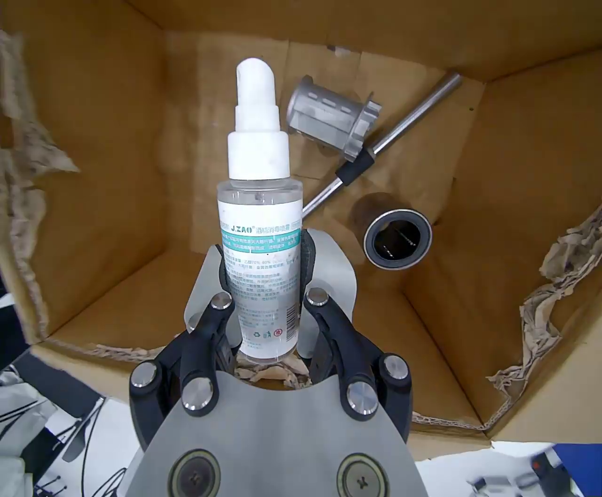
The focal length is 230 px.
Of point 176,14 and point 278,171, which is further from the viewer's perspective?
point 176,14

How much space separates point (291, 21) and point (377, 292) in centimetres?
25.8

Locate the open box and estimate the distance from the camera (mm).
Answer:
[107,141], 160 mm

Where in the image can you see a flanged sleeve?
(329, 117)

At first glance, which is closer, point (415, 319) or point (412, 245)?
point (412, 245)

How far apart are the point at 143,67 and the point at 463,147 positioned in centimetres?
29.1

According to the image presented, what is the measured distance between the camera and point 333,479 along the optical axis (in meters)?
0.044

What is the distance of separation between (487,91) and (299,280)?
232mm

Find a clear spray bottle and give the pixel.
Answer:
(259, 221)

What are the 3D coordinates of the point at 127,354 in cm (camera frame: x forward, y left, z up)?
(14.4, 10.2, -7.3)

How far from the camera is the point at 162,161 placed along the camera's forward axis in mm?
227

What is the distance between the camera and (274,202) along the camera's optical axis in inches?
3.62

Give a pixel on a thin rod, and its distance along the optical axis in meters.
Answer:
[407, 120], 0.185 meters

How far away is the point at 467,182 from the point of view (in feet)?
0.626

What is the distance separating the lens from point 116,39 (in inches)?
5.68

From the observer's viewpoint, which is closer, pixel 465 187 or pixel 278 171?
pixel 278 171

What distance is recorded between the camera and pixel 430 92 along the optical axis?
178 mm

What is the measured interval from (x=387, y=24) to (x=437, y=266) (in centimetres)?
19.9

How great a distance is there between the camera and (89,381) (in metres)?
0.136

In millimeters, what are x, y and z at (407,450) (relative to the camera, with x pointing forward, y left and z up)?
(48, -28, -48)

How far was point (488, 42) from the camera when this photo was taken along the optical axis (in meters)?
0.117
